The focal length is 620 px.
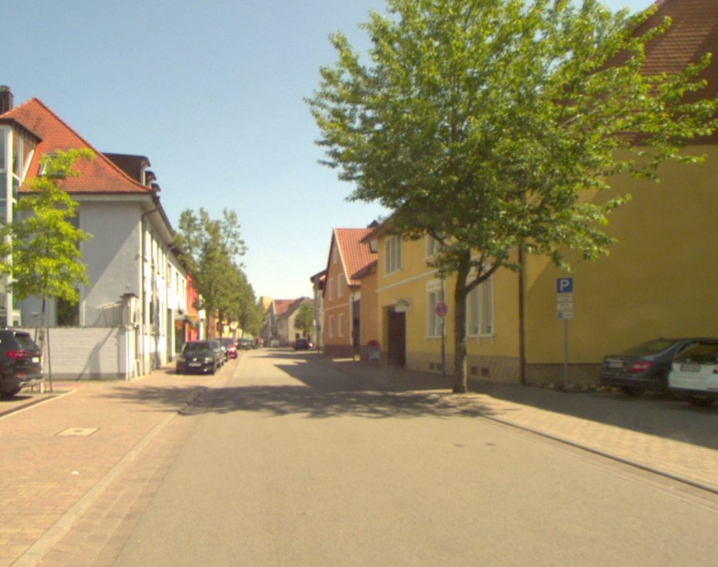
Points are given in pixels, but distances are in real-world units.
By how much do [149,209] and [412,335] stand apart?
1336cm

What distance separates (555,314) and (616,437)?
8.75 meters

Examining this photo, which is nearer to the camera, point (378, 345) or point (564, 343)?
point (564, 343)

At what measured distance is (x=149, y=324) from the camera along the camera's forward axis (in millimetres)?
25716

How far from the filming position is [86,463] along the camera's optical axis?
7.36m

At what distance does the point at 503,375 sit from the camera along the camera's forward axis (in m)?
20.4

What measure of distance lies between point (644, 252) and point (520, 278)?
341 centimetres

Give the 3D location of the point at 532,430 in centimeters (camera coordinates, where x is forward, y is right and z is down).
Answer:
(1119, 281, 256)

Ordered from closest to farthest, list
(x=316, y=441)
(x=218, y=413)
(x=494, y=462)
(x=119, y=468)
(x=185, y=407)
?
1. (x=119, y=468)
2. (x=494, y=462)
3. (x=316, y=441)
4. (x=218, y=413)
5. (x=185, y=407)

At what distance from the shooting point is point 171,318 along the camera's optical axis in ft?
122

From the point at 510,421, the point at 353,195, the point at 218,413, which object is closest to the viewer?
the point at 510,421

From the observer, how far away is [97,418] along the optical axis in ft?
38.0

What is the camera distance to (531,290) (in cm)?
1908

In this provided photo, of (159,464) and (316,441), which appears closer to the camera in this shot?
(159,464)

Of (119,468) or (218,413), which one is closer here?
(119,468)

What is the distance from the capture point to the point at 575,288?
18.0 m

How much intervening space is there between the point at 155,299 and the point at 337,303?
23.2 m

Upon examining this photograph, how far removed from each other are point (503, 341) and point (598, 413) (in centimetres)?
692

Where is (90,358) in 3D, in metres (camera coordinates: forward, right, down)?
(20.42, -9.62, 2.63)

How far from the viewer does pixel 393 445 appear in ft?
30.3

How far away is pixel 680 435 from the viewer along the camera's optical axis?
1091 cm

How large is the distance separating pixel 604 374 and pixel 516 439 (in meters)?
6.19

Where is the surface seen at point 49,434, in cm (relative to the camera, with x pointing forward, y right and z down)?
(944, -524, 252)
